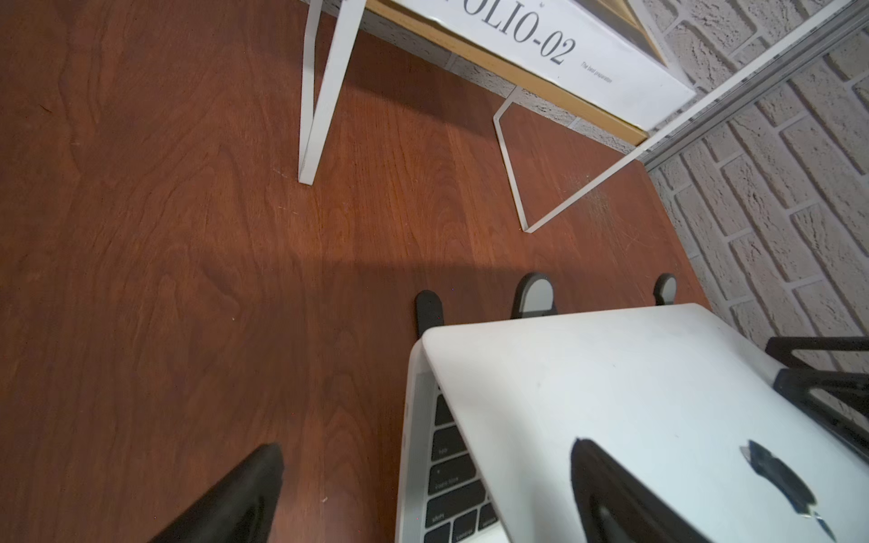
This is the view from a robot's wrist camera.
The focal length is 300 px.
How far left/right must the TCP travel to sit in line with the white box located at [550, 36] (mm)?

78 mm right

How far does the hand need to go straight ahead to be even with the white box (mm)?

approx. 177 mm

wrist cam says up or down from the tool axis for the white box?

up

